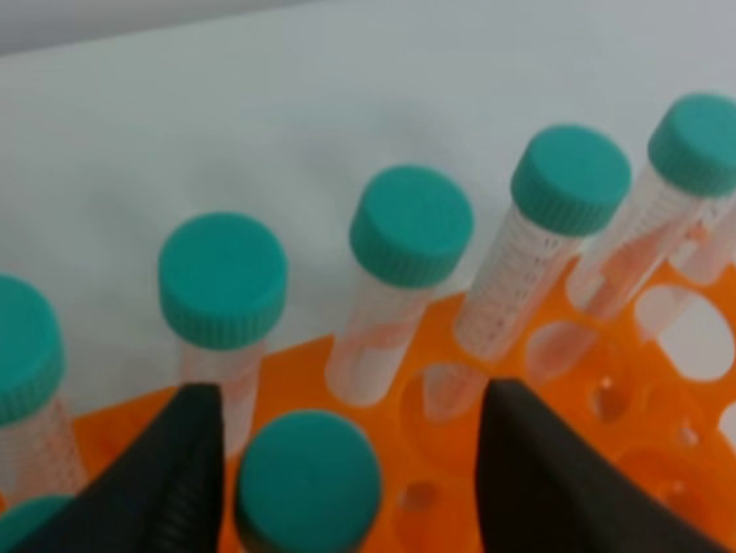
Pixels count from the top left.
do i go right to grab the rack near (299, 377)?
nope
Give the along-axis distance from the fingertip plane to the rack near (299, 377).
Roughly 0.052 meters.
